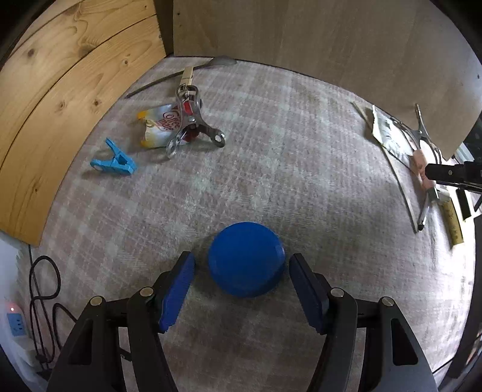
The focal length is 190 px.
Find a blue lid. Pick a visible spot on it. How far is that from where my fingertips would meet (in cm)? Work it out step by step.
Where the fingertips would meet: pixel (240, 252), depth ≈ 13.1 cm
Blue lid: pixel (246, 255), depth ≈ 11.2 cm
Ahead = object depth - fingertip depth = 11.2 - 13.1 = -1.9 cm
Right of the fingertips ≈ 0.4 cm
Down from the fingertips ≈ -0.3 cm
Straight-line distance = sqrt(ahead^2 + right^2 + down^2) = sqrt((-1.9)^2 + 0.4^2 + (-0.3)^2) = 2.0 cm
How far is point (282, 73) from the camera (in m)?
0.207
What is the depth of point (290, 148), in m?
0.161
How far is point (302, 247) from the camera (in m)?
0.131
